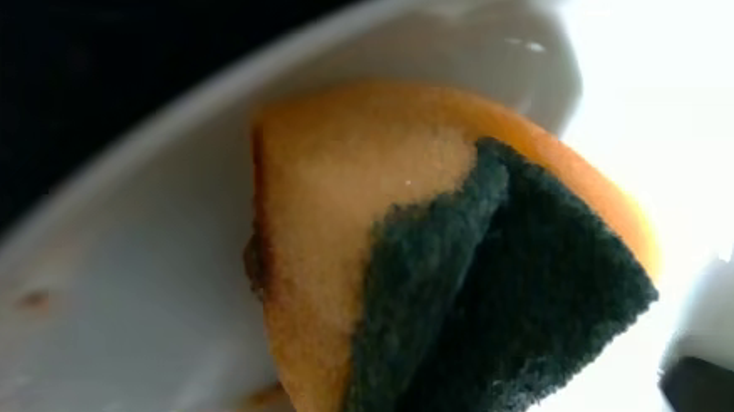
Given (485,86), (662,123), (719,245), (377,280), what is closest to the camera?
(377,280)

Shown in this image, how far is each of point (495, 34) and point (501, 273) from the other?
40 millimetres

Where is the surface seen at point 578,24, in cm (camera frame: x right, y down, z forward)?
(3.7, -3.1, 9.5)

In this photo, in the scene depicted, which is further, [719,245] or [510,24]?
[719,245]

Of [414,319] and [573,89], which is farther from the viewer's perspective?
[573,89]

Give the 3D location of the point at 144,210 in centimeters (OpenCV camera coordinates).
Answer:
(-3.2, 0.1, 7.8)

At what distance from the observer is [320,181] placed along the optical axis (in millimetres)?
76

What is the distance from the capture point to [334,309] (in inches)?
2.97

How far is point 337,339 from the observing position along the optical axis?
7.5 centimetres

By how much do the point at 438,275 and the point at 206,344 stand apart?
45mm

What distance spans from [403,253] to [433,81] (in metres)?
0.032

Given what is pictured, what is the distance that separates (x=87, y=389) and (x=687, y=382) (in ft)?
0.480

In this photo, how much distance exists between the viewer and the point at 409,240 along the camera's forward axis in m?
0.073

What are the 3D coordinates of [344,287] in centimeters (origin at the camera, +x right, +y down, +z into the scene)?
(-0.3, 1.1, 7.5)

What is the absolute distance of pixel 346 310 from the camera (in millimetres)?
75

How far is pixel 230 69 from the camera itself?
7.3cm

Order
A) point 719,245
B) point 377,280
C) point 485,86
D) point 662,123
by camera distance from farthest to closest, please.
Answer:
point 719,245
point 662,123
point 485,86
point 377,280

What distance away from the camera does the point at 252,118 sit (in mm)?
78

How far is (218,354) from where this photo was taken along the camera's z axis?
95 mm

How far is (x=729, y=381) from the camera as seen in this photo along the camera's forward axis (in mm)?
136

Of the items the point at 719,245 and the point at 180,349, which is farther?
the point at 719,245

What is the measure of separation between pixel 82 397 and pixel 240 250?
0.036 m

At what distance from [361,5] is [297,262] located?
3.7 cm
